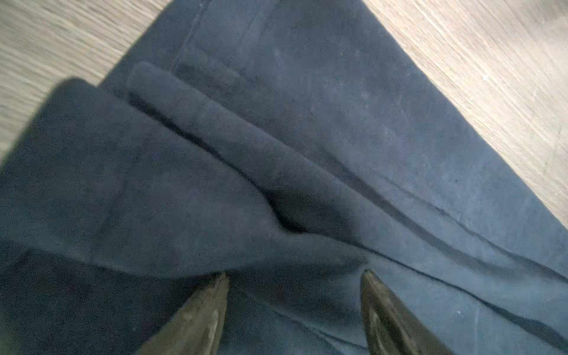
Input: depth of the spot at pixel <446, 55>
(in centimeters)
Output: Around 15.4 cm.
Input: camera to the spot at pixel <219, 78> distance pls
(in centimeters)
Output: Around 9.5 cm.
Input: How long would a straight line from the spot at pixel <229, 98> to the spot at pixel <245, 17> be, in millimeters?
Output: Around 39 mm.
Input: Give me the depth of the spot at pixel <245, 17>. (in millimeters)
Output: Around 99 mm.
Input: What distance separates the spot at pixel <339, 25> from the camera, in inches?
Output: Around 4.6 in.
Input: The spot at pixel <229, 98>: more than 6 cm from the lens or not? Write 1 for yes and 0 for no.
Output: 1
